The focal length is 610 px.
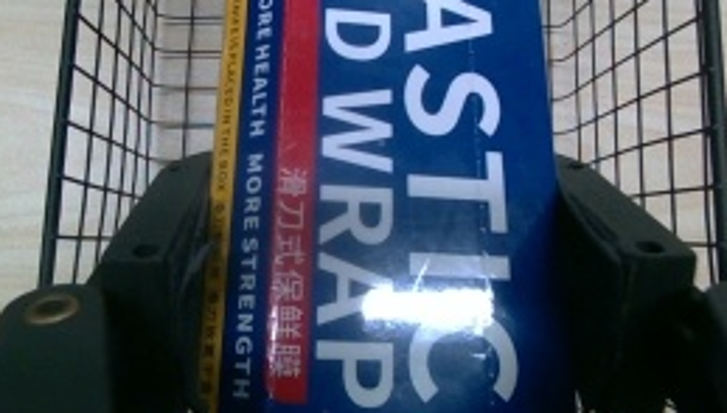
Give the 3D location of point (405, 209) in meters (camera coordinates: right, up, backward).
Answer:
(0.005, 0.000, -0.083)

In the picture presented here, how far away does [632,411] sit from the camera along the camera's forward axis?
8.2cm

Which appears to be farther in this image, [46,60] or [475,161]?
[46,60]

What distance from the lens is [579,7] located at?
225 mm

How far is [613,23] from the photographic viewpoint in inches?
7.94

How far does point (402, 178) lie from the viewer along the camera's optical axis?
0.084m

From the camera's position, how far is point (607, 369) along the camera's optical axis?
0.259ft

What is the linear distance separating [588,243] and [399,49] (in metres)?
0.036

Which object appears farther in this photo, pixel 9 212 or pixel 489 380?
pixel 9 212

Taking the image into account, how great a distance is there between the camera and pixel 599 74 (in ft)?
0.737

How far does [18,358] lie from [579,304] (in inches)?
2.63

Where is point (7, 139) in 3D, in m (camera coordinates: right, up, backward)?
(-0.126, 0.023, -0.203)

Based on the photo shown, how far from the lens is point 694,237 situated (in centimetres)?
22.5

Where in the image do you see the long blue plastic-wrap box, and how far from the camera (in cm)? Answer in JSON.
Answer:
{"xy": [391, 169], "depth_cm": 8.4}

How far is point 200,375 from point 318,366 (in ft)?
0.052

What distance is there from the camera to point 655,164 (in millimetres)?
225

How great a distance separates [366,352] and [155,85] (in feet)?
0.520
